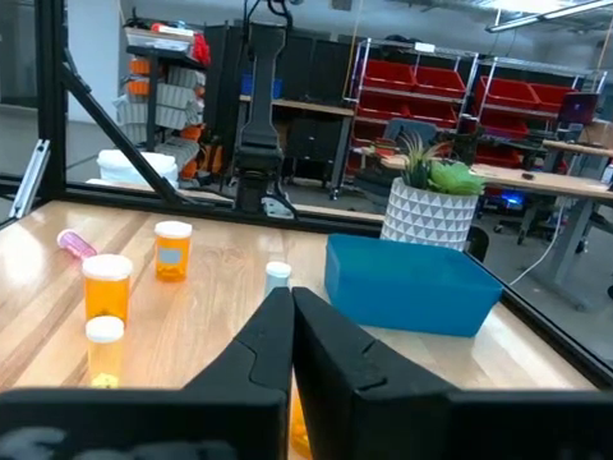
**Side offset from my fingertips to the blue bin near (406, 286)?
(A) left: 6 inches (B) right: 6 inches**
(B)

**Along the approach direction, how far is the blue bin near (406, 286) past the fingertips?
(A) 12 inches (B) 23 inches (C) 33 inches (D) 17 inches**
(A)

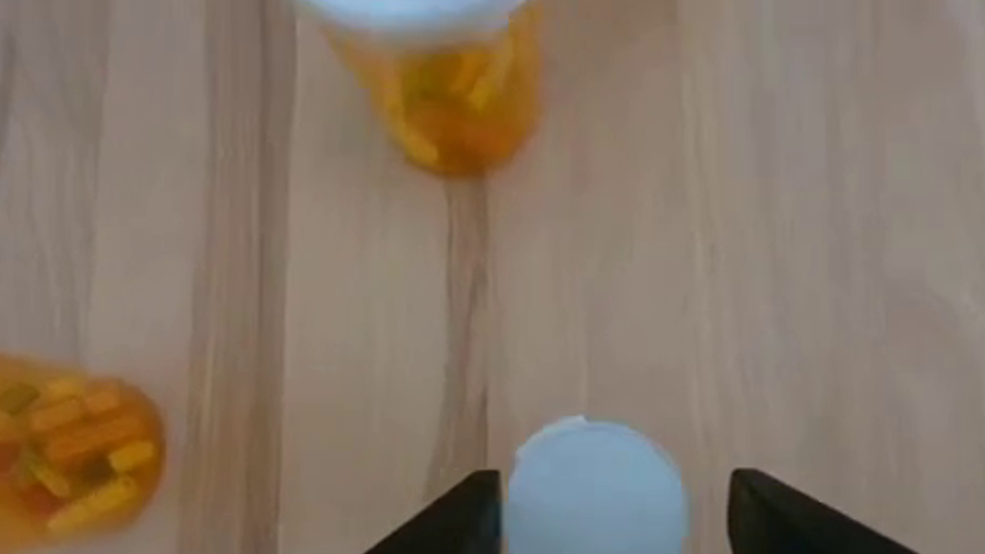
**Side offset from my fingertips to the slim bottle near (9, 447)?
(A) left: 4 inches (B) right: 4 inches**
(A)

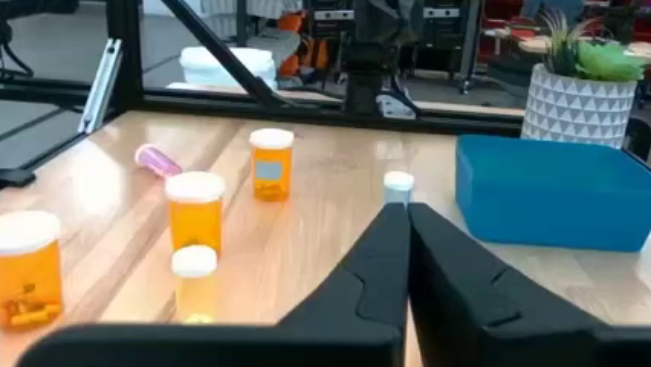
**Side offset from my fingertips to the white cap near (19, 233)?
(A) right: 9 inches (B) left: 9 inches**
(B)

